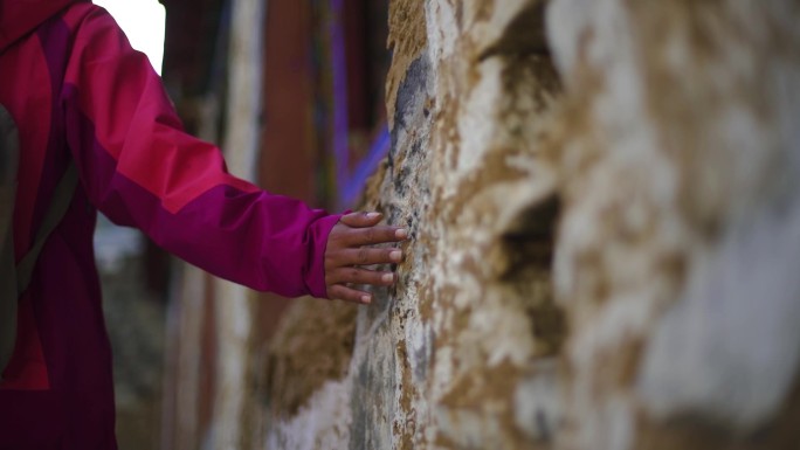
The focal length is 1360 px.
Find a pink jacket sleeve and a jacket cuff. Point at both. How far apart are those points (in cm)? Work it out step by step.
Pink jacket sleeve: pixel (179, 174), depth ≈ 174.4 cm
Jacket cuff: pixel (318, 255), depth ≈ 166.4 cm
Offset across the image ≈ 21.0 cm
Depth offset = 174.4 - 166.4 = 8.0 cm
Straight-line distance = sqrt(offset across the image^2 + depth offset^2) = sqrt(21.0^2 + 8.0^2) = 22.5 cm
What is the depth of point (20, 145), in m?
1.783
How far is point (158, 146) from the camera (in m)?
1.753
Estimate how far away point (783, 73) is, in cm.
116.2
